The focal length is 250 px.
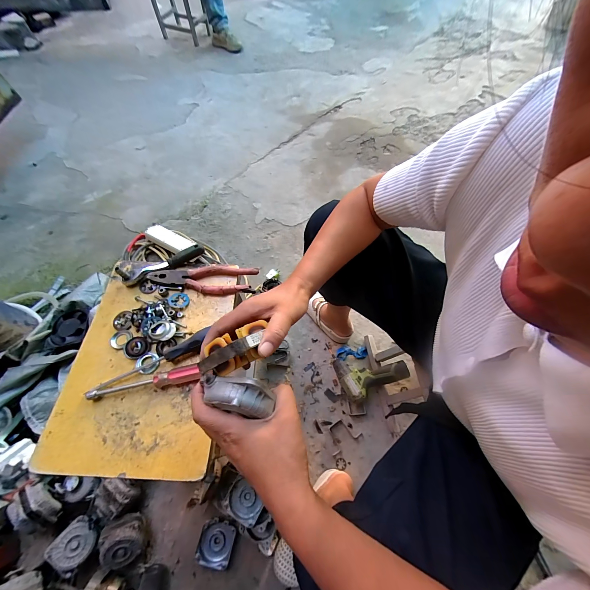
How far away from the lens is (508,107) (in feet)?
0.616

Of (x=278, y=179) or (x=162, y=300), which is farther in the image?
(x=278, y=179)

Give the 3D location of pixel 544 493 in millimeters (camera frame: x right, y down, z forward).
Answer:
(189, 151, 192)

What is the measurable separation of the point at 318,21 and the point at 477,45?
118.5 centimetres

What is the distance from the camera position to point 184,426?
1.158 feet

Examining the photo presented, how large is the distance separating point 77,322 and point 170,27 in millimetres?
2125

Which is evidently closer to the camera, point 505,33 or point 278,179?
point 278,179

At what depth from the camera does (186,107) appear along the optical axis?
150.7cm

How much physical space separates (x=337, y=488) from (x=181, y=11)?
105.92 inches

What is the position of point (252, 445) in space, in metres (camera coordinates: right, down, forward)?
(-0.041, 0.145, 0.244)

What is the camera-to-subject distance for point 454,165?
22.5cm

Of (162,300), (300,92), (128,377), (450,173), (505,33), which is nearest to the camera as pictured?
(450,173)

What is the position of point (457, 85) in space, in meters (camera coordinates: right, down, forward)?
(1.005, -1.294, 1.566)

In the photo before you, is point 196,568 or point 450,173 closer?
point 450,173

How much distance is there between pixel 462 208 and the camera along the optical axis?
0.236m

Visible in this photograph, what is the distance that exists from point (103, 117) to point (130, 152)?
1.099 ft

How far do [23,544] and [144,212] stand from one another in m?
1.070

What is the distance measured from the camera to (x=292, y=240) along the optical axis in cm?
107.0

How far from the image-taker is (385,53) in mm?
1806

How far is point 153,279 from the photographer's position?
45.0cm

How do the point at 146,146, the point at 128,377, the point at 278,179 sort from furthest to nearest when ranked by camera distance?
the point at 146,146 → the point at 278,179 → the point at 128,377

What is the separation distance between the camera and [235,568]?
1.989 feet

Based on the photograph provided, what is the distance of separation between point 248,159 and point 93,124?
86.6 cm
